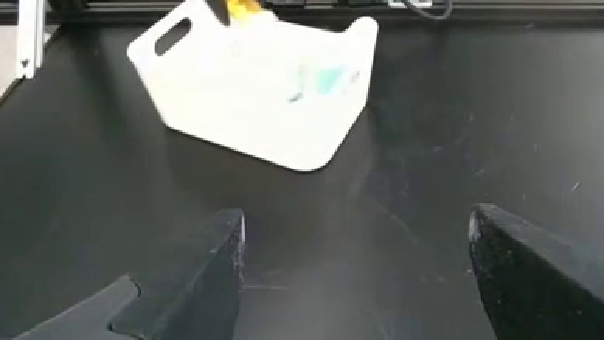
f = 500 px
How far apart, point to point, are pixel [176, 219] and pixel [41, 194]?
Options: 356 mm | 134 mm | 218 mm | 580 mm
134 mm
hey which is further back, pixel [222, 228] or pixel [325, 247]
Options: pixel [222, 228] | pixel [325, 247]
pixel [325, 247]
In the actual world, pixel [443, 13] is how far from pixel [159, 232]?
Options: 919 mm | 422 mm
422 mm
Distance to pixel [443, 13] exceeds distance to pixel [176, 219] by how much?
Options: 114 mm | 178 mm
178 mm
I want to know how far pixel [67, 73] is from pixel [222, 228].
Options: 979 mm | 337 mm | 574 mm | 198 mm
574 mm
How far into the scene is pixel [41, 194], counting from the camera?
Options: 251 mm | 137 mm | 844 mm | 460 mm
460 mm
